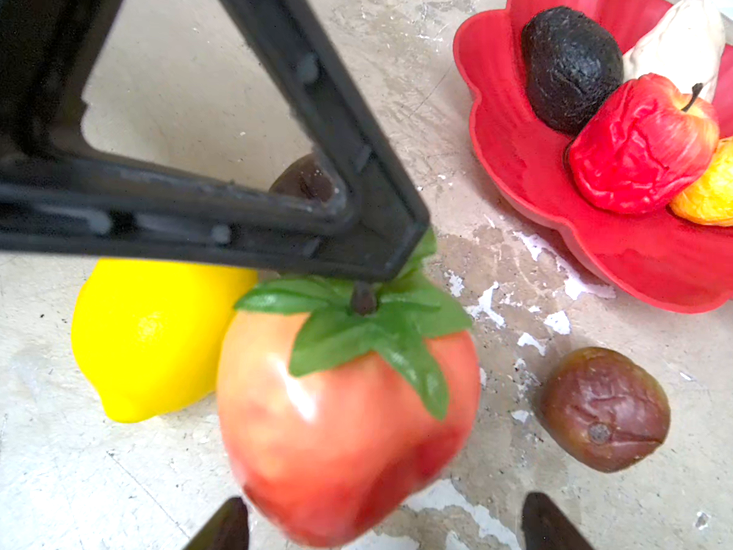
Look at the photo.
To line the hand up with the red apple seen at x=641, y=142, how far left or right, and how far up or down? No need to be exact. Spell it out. right: fifteen centimetres / up: five centimetres
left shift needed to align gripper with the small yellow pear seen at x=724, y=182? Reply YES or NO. NO
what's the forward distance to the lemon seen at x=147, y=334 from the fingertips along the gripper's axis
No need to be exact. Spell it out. six centimetres
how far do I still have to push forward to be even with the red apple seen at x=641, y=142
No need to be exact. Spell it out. eighteen centimetres
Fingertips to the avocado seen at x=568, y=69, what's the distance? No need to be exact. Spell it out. twenty-eight centimetres
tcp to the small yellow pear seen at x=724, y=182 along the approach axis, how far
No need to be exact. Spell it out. eighteen centimetres
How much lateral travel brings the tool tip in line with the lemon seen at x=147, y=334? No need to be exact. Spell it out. left: eight centimetres
